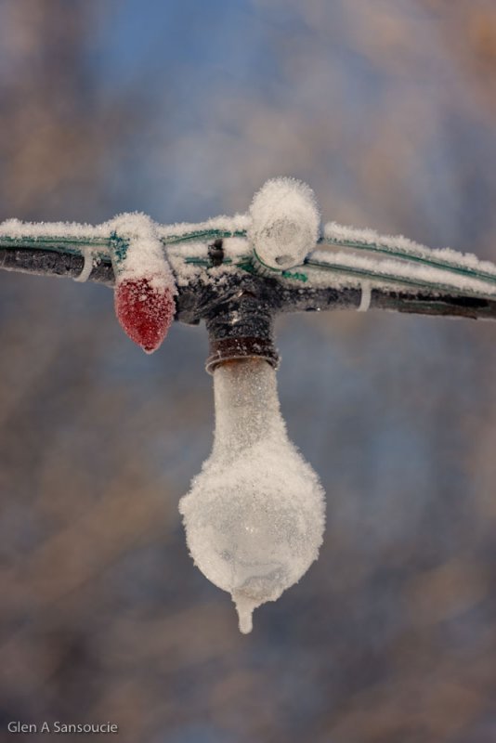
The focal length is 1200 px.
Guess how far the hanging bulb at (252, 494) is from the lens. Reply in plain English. Judging by eye, the hanging bulb at (252, 494) is 486 millimeters from the camera.
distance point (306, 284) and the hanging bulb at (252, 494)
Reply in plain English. Straight-line distance, point (306, 284) to the hanging bulb at (252, 494): 104 millimeters.
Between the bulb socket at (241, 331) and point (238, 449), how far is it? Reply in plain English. Measured point to point, point (238, 449) and the bulb socket at (241, 331) are 51 millimeters apart.
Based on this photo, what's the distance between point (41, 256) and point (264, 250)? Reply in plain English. From point (41, 256) to point (264, 250) it is 93 millimeters.
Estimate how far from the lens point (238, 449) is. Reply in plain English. Seen from the camera, point (238, 449) lies at a depth of 510 millimeters.
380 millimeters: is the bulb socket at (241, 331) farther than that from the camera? yes
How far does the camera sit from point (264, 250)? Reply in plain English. Point (264, 250) sits 499 millimeters from the camera.
